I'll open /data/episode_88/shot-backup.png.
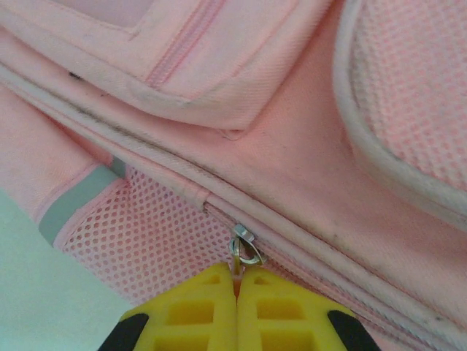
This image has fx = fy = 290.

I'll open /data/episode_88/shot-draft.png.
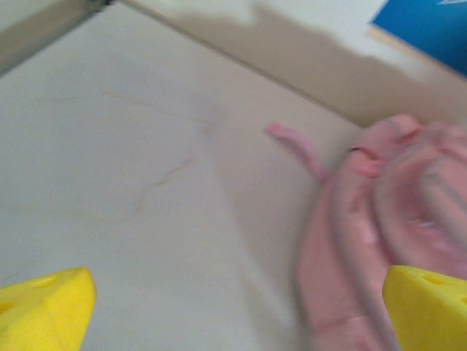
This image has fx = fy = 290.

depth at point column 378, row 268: 22.3 cm
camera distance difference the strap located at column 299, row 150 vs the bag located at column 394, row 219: 14.9 cm
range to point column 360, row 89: 48.2 cm
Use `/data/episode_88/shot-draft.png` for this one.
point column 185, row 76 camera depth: 39.5 cm
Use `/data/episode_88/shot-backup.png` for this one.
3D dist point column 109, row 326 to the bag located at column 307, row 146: 15.2 cm
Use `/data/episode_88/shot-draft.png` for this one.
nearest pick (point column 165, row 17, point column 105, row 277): Point column 105, row 277
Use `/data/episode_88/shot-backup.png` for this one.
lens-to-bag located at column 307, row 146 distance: 9.6 cm
